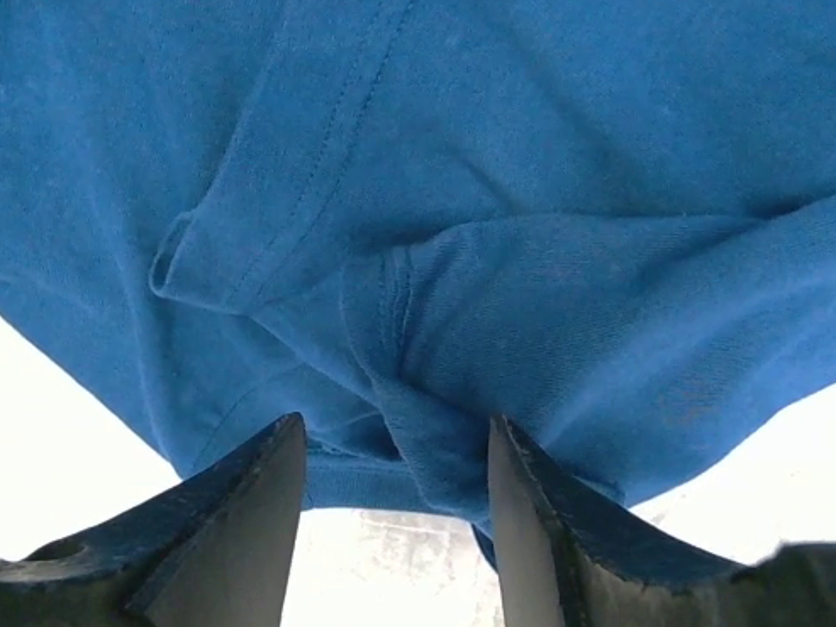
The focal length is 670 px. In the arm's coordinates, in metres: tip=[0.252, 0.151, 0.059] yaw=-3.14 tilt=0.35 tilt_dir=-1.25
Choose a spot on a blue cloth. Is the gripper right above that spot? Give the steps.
Blue cloth: at (604, 194)
Going straight down, the gripper lands at: (399, 405)
Gap right in the image ≈ 0.045 m
Gap up in the image ≈ 0.043 m
Image right, in the arm's axes = (cos(yaw), sin(yaw)) = (cos(-3.14), sin(-3.14)) = (-1.000, -0.002)
Image up, in the arm's axes = (-sin(yaw), cos(yaw)) = (0.002, -1.000)
Move = gap right × image right + gap up × image up = 0.045 × (-1.000, -0.002) + 0.043 × (0.002, -1.000) = (-0.045, -0.043) m
Target = tip + move = (0.252, 0.151) + (-0.045, -0.043) = (0.207, 0.108) m
Distance to move = √((-0.045)² + (-0.043)²) = 0.062 m
Lined up (within 0.02 m)? 0.062 ≥ 0.02, so no
